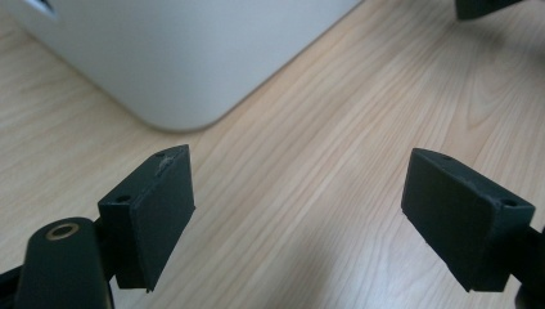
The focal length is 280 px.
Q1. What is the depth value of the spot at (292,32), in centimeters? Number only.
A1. 17.1

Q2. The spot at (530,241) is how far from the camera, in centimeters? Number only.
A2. 6.3

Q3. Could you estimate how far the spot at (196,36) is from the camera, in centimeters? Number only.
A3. 10.8

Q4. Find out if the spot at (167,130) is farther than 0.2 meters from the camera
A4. nope

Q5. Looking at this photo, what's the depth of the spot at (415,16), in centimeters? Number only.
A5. 24.8

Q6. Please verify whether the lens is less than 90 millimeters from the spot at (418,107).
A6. nope

